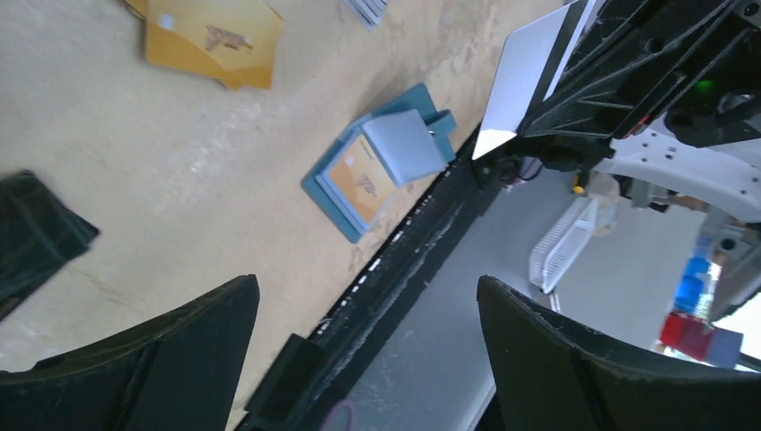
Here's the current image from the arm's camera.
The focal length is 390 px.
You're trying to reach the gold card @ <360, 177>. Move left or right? Left
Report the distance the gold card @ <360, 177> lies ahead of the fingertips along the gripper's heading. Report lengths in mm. Around 208 millimetres
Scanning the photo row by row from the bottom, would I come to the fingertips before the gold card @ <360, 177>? Yes
